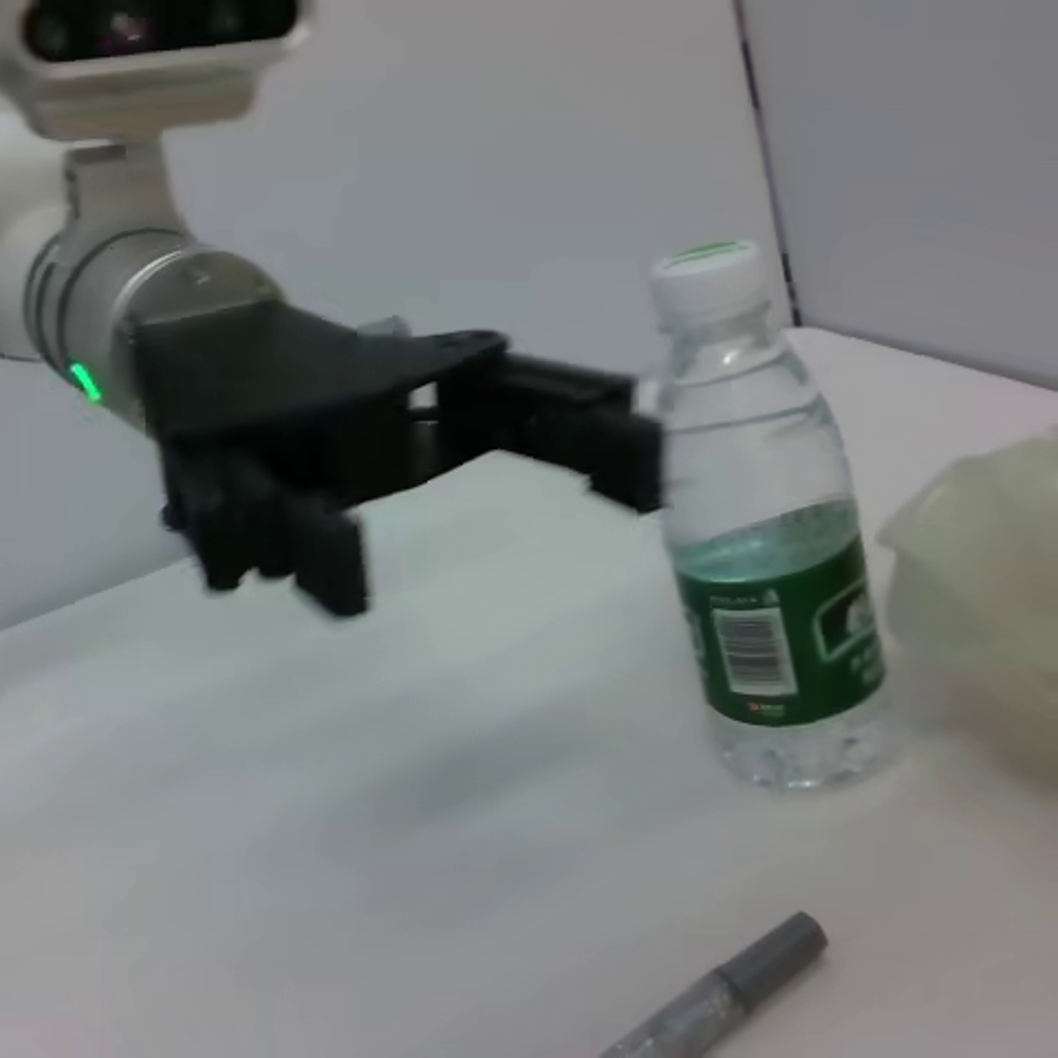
Splitting the photo down the middle, which half would be wrong to throw away if the bottle at pixel (765, 554) is needed, left or right?
right
If the bottle at pixel (765, 554) were pushed a little toward the left edge of the frame, would it get farther from the centre?
no
